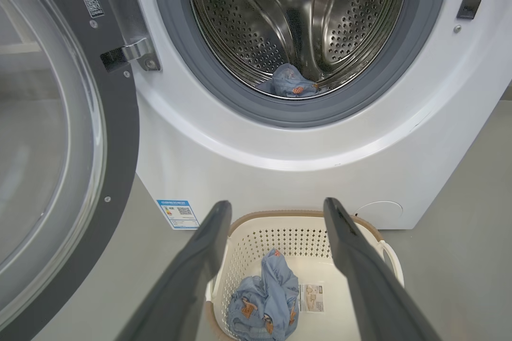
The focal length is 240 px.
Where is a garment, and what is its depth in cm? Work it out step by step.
Position in the image: (265, 303)
Edges: (232, 294), (298, 294)
Apparent size = 298 - 232 = 66 px
True size ≈ 11.3 cm
Depth = focal length * true size / apparent size = 240 * 11.3 / 66 = 41.1 cm
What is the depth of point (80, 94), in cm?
20.5
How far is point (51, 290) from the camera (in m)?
0.22
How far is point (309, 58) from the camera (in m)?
0.61
